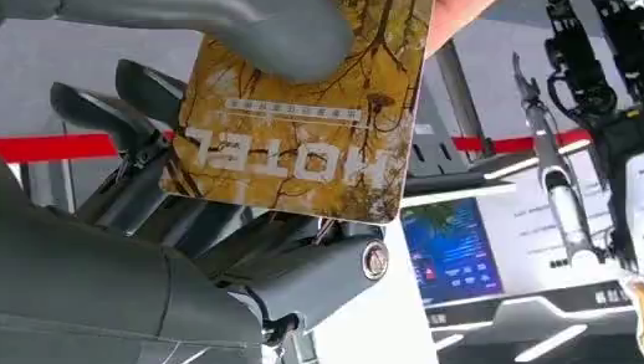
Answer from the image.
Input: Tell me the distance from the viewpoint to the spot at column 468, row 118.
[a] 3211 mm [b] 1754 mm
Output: [b]
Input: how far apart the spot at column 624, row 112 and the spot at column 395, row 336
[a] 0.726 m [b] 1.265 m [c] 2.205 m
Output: [c]
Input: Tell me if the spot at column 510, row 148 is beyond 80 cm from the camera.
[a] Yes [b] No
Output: [a]
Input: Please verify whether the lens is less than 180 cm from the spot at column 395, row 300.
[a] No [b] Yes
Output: [a]
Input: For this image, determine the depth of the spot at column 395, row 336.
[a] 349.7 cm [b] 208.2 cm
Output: [a]
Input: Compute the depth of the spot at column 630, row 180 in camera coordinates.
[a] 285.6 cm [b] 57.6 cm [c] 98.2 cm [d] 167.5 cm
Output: [d]
